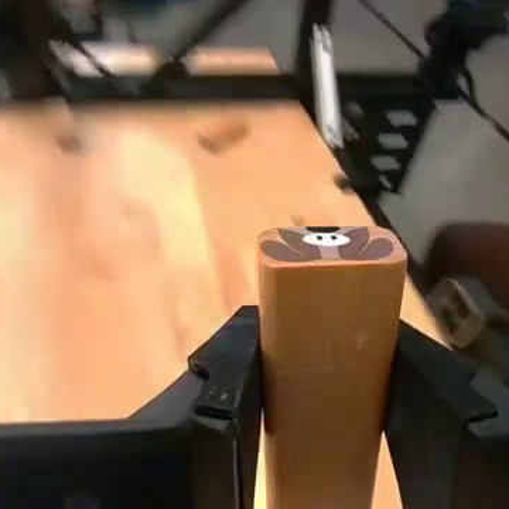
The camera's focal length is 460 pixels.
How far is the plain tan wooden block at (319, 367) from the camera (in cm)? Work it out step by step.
True size ≈ 2.3 cm
Opposite edges: (263, 367), (390, 367)
Size in the image = 390 - 263 = 127 px
Depth = focal length · true size / size in the image = 460 · 2.3 / 127 = 8.3 cm
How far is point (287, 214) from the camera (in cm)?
50.2
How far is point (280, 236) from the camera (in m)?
0.083
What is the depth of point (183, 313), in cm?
39.0
